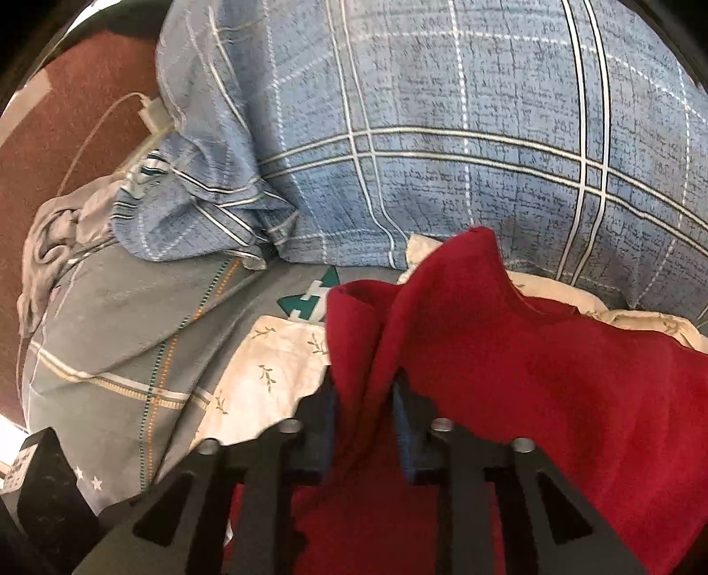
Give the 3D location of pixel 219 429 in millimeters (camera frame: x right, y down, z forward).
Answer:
(-114, 104, 183)

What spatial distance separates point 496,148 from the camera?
12.1 centimetres

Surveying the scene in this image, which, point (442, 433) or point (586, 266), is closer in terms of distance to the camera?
point (442, 433)

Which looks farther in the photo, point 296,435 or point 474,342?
point 474,342

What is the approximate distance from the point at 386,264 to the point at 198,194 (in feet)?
0.64

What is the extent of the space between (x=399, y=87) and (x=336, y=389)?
168 millimetres

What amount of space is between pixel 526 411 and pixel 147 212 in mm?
358

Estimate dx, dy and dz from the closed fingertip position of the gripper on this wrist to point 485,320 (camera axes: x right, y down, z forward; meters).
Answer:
(0.067, -0.026, 0.008)

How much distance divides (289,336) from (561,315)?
7.91 inches

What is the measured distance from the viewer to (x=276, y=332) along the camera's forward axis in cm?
22.7

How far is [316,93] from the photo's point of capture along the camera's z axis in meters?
0.16

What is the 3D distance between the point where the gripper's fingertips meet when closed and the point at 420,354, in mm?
32

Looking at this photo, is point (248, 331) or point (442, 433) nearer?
point (442, 433)

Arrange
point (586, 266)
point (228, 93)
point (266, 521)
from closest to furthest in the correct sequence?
point (266, 521)
point (586, 266)
point (228, 93)

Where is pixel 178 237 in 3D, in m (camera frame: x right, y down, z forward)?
(-0.183, -0.065, 0.226)

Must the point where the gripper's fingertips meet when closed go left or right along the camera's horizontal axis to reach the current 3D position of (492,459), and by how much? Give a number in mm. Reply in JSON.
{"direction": "right", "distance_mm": 36}

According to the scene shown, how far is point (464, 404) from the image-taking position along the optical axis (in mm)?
116

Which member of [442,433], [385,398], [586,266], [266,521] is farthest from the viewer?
[586,266]

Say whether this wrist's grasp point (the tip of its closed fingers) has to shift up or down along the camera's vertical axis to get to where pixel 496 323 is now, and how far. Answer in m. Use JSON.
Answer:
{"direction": "up", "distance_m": 0.025}

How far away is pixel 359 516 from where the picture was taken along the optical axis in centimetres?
9.3

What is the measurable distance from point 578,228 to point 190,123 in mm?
384

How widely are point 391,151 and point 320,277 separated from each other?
144mm

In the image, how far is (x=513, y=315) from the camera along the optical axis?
137 mm

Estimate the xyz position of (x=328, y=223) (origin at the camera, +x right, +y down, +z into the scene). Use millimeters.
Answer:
(-29, -72, 242)

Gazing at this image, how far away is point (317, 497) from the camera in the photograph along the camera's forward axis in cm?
9.9

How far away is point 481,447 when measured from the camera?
0.07 m

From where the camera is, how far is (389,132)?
0.14 m
